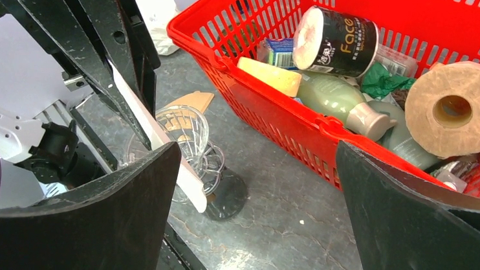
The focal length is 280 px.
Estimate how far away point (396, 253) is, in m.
0.09
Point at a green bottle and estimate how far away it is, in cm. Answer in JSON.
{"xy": [327, 94], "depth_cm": 44.7}
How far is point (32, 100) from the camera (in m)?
0.72
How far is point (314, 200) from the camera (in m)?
0.46
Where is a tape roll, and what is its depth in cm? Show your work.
Pixel: (457, 103)
Edge pixels: (450, 64), (464, 154)
Size in the image = √((464 - 450)² + (154 - 64)²) = 91 px
Physical size ≈ 11.1 cm
Depth = focal length × physical size / size in the image = 280 × 11.1 / 91 = 34.2 cm
